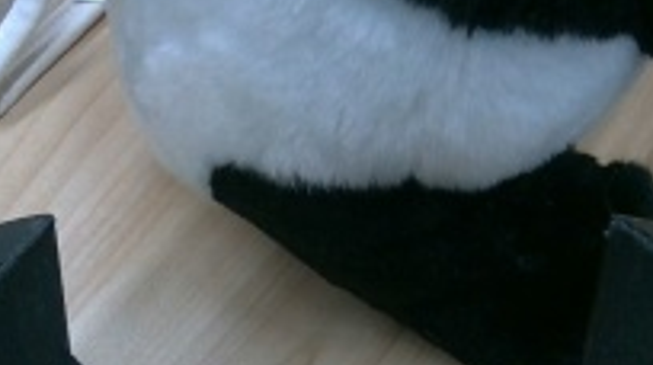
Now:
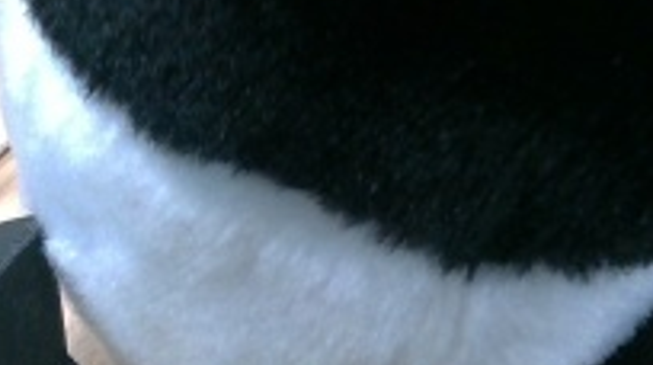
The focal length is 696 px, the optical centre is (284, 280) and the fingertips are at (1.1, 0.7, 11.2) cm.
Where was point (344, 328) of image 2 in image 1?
[381, 74]
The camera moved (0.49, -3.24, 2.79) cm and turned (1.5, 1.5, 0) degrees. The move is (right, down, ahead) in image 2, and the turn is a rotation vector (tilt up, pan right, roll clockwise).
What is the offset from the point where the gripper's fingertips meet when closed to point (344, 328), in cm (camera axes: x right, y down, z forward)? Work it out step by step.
Match in image 1: (381, 74)
Lens distortion: small
Corrected for the turn = (381, 74) rotated by (-1.5, -1.5, 0) degrees = (362, 94)
Parallax in y = 94 - 328 = -234 px
Pixels from centre = 94 - 280 = -186 px
Depth = (focal length × move down - pixels from centre × move ahead) / parallax = (696 × (-3.24) - (-186) × 2.79) / (-234) = (-2255.04 - (-518.94)) / (-234) = -1736.1 / (-234) = 7.4 cm
Right of the camera = (x - centre x) × depth / focal length = (344 - 284) × 7.4 / 696 = 0.6 cm
Down from the camera = (y - centre y) × depth / focal length = (328 - 280) × 7.4 / 696 = 0.5 cm
Offset = (right, down, depth) - fingertips = (0.6, 0.5, 7.4) - (1.1, 0.7, 11.2) = (-0.5, -0.2, -3.8) cm
Between the fingers? maybe
